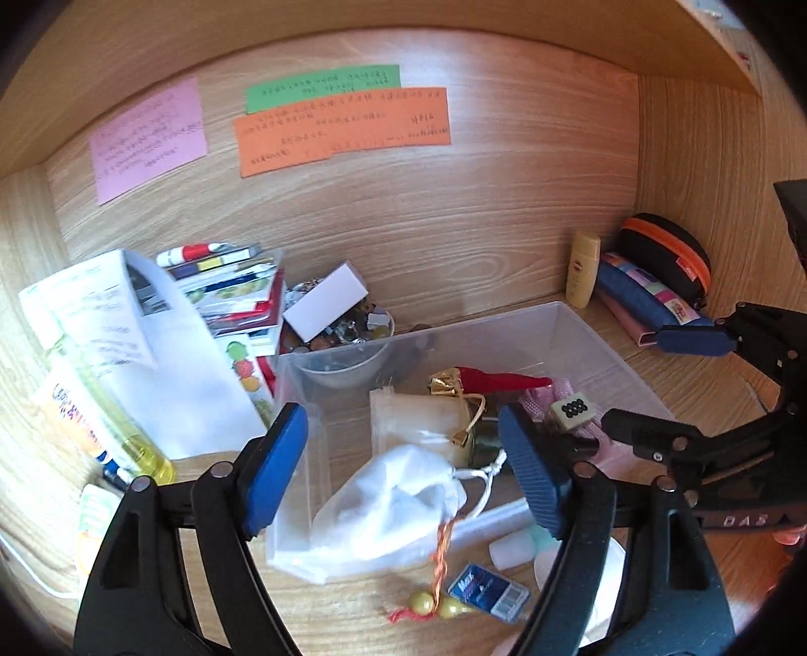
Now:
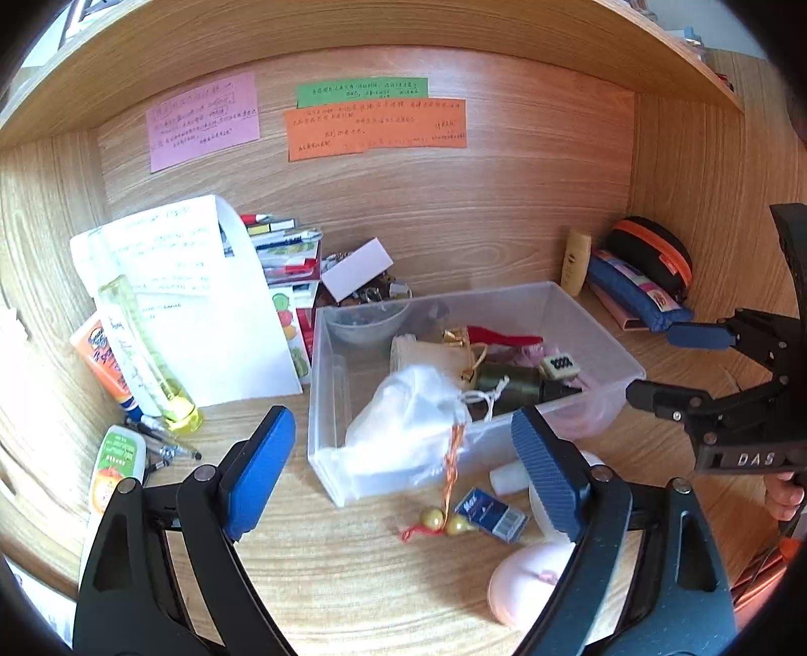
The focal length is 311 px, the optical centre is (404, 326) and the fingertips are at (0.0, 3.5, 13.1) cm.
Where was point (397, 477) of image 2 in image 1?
[381, 559]
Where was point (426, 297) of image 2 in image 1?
[410, 333]
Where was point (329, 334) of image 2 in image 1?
[300, 380]
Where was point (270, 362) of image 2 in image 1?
[234, 416]
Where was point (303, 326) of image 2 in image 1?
[267, 374]
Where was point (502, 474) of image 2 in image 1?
[503, 546]
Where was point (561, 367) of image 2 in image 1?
[574, 414]
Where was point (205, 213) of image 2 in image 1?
[115, 274]
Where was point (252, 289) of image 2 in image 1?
[195, 345]
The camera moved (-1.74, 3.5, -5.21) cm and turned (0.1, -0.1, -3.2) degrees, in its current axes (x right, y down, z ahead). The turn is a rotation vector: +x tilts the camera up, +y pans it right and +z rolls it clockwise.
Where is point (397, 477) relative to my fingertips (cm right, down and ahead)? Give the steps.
In image 1: (381, 559)
Lens distortion: too large to triangulate
Depth ~ 19.9 cm
Right of the camera ~ -0.4 cm
Down from the camera ~ 10.6 cm
From the fingertips = (right, down, depth) - fingertips = (-0.4, 10.6, 19.9) - (0.0, 3.5, 13.1) = (-0.4, 7.1, 6.8) cm
Would closing now pinch that exact spot? no
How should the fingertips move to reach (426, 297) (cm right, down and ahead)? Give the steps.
In image 1: (410, 333)
Lens distortion: small
Corrected for the turn = (410, 333) rotated by (-0.1, 0.1, 3.2) degrees = (410, 334)
Disparity in y = 334 - 297 = 37 px
Pixels from centre = 334 - 326 = 8 px
Depth = (focal length * move down - pixels from centre * move ahead) / disparity = (311 * 3.5 - 8 * (-5.21)) / 37 = (1088.5 - (-41.68)) / 37 = 1130.18 / 37 = 30.5 cm
Right of the camera = (x - centre x) * depth / focal length = (426 - 404) * 30.5 / 311 = 2.2 cm
Down from the camera = (y - centre y) * depth / focal length = (297 - 326) * 30.5 / 311 = -2.8 cm
From the fingertips = (right, down, depth) - fingertips = (2.2, -2.8, 30.5) - (0.0, 3.5, 13.1) = (2.2, -6.3, 17.4) cm
Would closing now pinch that exact spot? no
